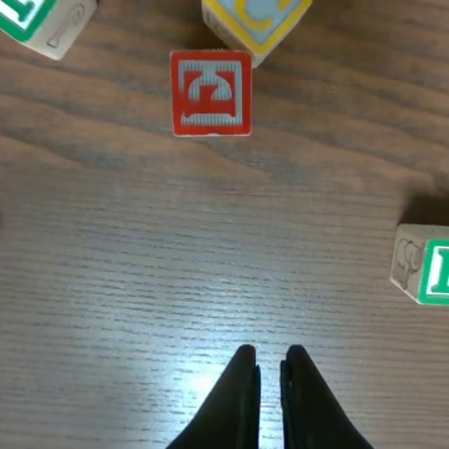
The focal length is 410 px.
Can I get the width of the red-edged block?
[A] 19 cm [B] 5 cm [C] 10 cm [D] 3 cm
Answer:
[D]
